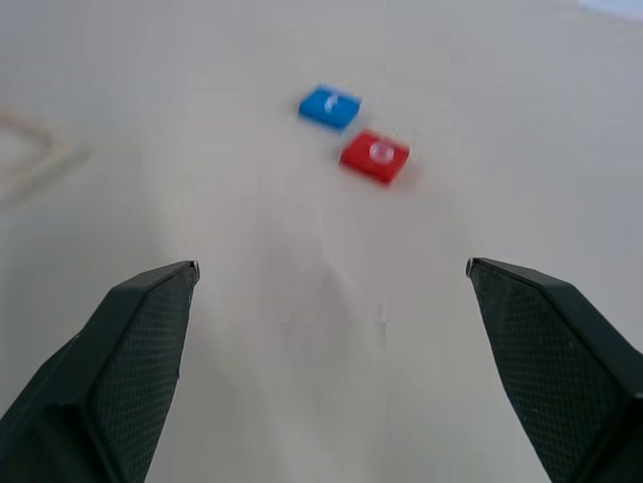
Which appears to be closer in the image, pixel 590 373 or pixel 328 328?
pixel 590 373

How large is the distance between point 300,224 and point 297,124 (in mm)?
95

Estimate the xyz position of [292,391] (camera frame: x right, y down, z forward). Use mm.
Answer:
(-9, 59, 156)

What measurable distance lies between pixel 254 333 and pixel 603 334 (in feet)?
0.437

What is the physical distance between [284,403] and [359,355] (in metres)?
0.037

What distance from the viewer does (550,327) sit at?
0.070 meters

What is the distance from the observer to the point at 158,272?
90 millimetres

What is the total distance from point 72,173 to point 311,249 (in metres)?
0.145

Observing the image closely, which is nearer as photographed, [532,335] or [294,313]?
[532,335]

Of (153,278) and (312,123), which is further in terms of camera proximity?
(312,123)

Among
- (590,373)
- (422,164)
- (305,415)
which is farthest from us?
(422,164)

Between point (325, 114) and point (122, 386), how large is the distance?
9.80 inches

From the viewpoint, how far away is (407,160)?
264 mm

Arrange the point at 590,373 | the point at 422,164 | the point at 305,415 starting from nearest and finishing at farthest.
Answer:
the point at 590,373 < the point at 305,415 < the point at 422,164

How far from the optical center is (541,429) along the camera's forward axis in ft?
0.239

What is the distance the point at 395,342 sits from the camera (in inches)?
6.84

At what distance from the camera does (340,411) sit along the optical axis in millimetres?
152

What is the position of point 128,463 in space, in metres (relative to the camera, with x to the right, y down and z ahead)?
(-0.031, 0.037, 0.066)

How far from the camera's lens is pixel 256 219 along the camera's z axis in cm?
21.7

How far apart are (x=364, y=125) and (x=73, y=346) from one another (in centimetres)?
25.6

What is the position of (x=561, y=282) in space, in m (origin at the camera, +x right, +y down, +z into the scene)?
(0.047, 0.008, 0.075)

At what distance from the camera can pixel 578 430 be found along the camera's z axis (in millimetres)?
64

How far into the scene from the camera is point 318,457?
0.140 meters
